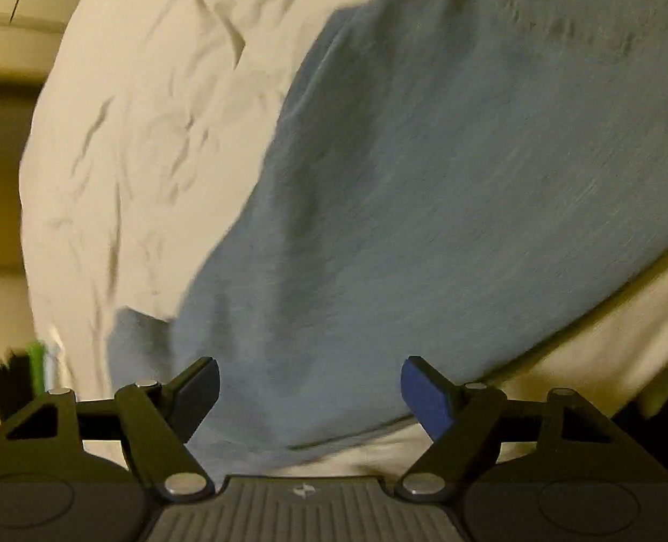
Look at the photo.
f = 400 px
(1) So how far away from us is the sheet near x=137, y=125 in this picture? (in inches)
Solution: 21 inches.
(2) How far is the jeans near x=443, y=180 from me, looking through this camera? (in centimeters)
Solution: 23 centimeters.
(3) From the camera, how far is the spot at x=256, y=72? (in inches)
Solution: 15 inches.
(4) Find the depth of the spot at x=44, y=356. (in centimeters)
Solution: 81 centimeters.
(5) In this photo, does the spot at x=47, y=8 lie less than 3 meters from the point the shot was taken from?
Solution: Yes.
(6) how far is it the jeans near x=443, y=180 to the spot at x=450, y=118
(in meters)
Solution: 0.04 meters.
